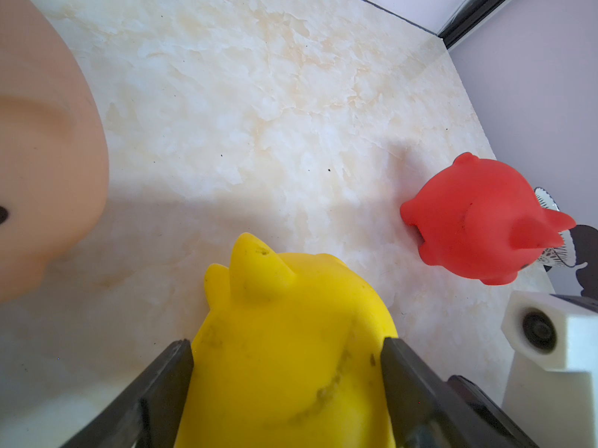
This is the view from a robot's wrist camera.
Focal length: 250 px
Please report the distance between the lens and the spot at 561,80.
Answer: Approximately 49.0 cm
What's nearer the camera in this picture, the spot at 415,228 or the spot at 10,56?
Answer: The spot at 10,56
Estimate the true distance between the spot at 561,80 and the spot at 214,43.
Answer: Approximately 63.3 cm
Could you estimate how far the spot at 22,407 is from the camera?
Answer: Approximately 10.8 cm
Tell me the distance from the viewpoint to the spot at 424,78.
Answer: Approximately 44.4 cm
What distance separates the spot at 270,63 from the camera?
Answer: Approximately 25.0 cm
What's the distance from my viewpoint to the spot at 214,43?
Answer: Approximately 21.8 cm
